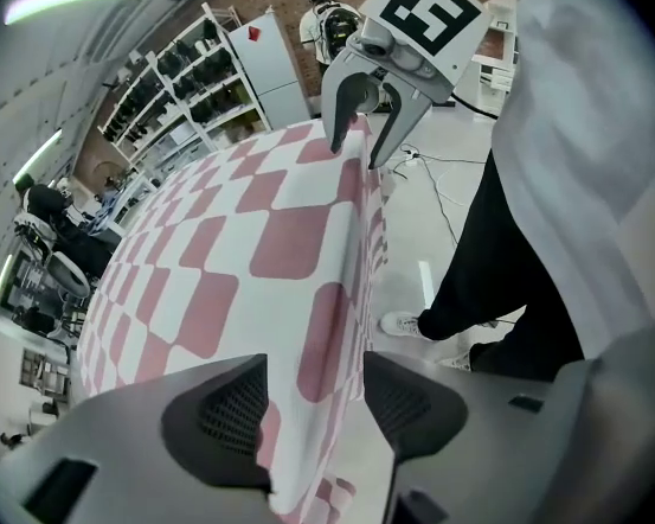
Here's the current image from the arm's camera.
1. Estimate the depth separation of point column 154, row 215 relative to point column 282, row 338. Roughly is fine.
Approximately 21 cm
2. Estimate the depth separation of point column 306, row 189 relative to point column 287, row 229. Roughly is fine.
Approximately 3 cm
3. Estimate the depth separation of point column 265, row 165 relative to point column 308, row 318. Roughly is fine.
Approximately 14 cm
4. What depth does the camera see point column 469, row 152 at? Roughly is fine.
Approximately 124 cm
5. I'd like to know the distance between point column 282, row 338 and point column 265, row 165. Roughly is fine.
Approximately 27 cm
